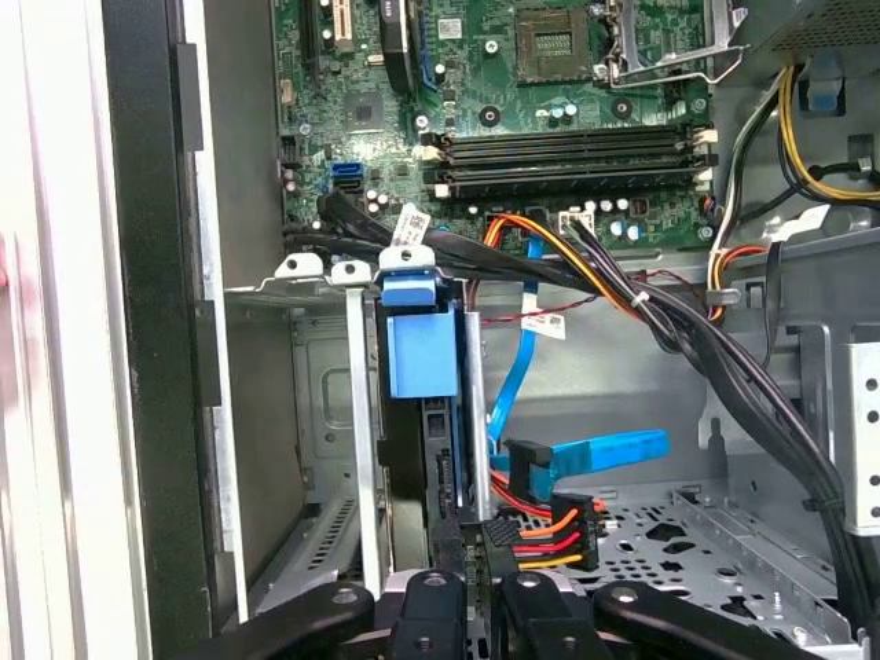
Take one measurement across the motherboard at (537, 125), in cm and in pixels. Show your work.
Actual size ≈ 24.0 cm
Endpoints: (279, 125), (708, 125)
Size in the image = 708 - 279 = 429 px
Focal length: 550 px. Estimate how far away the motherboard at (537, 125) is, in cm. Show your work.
Depth = focal length × actual size / size in the image = 550 × 24.0 / 429 = 30.8 cm
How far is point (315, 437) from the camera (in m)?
0.326
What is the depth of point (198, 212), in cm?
16.2
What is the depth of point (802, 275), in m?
0.235
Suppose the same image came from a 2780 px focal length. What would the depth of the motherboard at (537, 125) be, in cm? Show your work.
Depth = focal length × actual size / size in the image = 2780 × 24.0 / 429 = 155.5 cm
